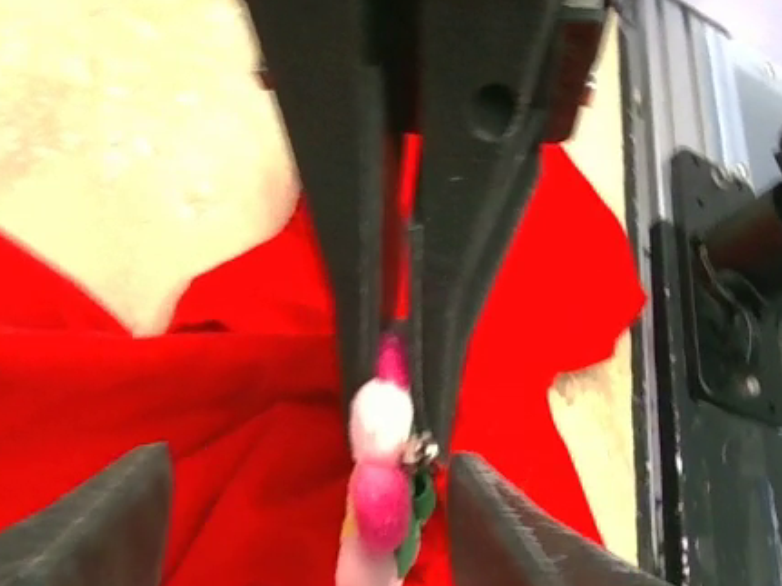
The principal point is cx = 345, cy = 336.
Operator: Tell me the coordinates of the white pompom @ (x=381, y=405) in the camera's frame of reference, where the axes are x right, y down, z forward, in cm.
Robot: (0.7, 1.3, 15.1)
